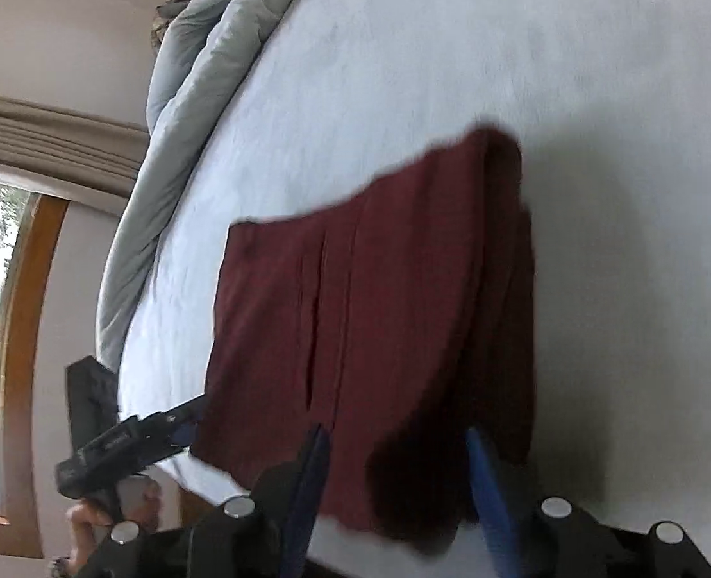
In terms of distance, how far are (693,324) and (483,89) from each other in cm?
22.8

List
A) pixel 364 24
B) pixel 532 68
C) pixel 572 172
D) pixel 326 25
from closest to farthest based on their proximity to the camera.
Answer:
pixel 572 172
pixel 532 68
pixel 364 24
pixel 326 25

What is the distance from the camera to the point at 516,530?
0.066m

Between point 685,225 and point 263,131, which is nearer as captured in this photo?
point 685,225

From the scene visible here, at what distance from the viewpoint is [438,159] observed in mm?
203

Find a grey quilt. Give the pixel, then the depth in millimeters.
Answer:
[188,90], 825 millimeters

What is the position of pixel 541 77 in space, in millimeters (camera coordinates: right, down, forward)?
(125, -156, 228)

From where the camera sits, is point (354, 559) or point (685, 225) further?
point (354, 559)

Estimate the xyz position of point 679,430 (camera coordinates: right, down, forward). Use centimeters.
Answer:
(14.1, 5.7, 12.0)

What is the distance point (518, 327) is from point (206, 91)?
0.917 m

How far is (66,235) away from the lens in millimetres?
1324

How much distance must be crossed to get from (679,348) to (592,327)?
47 mm

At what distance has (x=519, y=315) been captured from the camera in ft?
0.618

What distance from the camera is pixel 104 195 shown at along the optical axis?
4.407 ft

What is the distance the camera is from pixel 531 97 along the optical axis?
231mm

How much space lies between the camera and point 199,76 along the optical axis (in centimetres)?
80.2

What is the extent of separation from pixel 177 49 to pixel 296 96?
2.546ft

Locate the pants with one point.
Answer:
(368,316)

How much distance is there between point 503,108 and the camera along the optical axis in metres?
0.248
